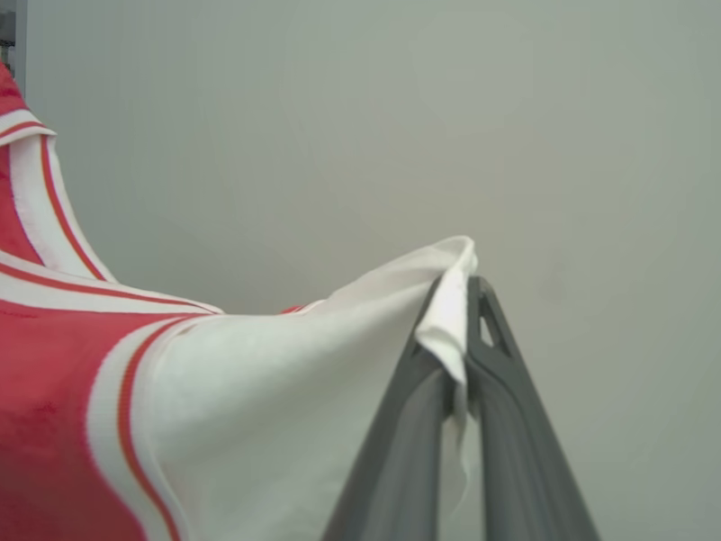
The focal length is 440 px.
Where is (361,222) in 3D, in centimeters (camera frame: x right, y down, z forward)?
(0.2, -5.4, 50.5)

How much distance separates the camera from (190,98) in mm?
567

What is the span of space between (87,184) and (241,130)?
29.9 centimetres

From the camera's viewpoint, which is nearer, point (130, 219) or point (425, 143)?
point (425, 143)

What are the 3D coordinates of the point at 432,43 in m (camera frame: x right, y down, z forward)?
(0.067, -0.217, 0.406)

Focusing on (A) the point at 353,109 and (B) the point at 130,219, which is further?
(B) the point at 130,219

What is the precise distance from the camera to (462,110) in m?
0.41

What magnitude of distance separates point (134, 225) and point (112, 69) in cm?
20.7

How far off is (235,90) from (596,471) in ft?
1.95

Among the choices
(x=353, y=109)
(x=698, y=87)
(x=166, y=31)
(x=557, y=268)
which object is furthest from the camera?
(x=166, y=31)

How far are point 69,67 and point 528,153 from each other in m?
0.62

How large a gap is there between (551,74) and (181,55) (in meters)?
0.43

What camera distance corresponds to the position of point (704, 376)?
37.5 centimetres

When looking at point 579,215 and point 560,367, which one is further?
point 560,367

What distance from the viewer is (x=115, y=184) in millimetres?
676

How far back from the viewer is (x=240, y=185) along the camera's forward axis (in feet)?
1.87

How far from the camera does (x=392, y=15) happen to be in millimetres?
416

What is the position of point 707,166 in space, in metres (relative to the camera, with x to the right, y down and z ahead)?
(0.292, -0.087, 0.323)

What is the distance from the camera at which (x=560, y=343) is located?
435 millimetres

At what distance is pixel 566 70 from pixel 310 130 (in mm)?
275

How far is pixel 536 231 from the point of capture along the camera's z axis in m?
0.41

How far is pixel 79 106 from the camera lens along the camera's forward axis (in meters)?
0.66

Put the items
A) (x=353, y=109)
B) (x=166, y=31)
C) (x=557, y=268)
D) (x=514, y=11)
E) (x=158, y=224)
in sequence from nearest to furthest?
(x=514, y=11) < (x=557, y=268) < (x=353, y=109) < (x=166, y=31) < (x=158, y=224)
